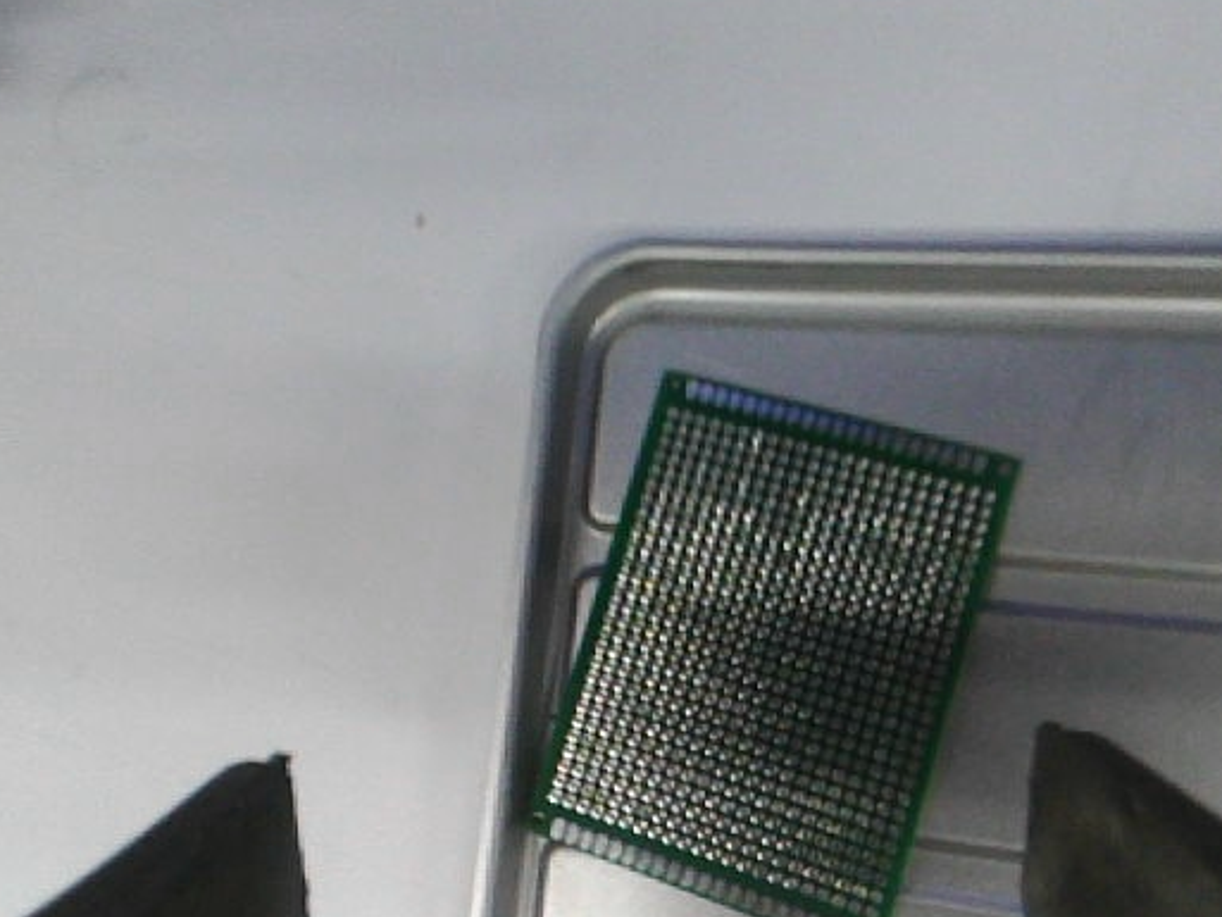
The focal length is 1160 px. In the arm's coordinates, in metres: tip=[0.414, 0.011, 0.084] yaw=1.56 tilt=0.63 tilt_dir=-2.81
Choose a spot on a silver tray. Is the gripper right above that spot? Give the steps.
Silver tray: at (1201, 589)
Where the gripper would land: (766, 813)
Gap right in the image ≈ 0.067 m
Gap up in the image ≈ 0.031 m
Image right, in the arm's axes = (cos(yaw), sin(yaw)) = (cos(1.56), sin(1.56)) = (0.011, 1.000)
Image up, in the arm's axes = (-sin(yaw), cos(yaw)) = (-1.000, 0.011)
Move = gap right * image right + gap up * image up = 0.067 * (0.011, 1.000) + 0.031 * (-1.000, 0.011) = (-0.030, 0.067) m
Goal = tip + move = (0.414, 0.011) + (-0.030, 0.067) = (0.384, 0.078) m
Distance to move = sqrt((-0.030)^2 + 0.067^2) = 0.073 m
Lined up (within 0.02 m)? 0.073 >= 0.02, so no
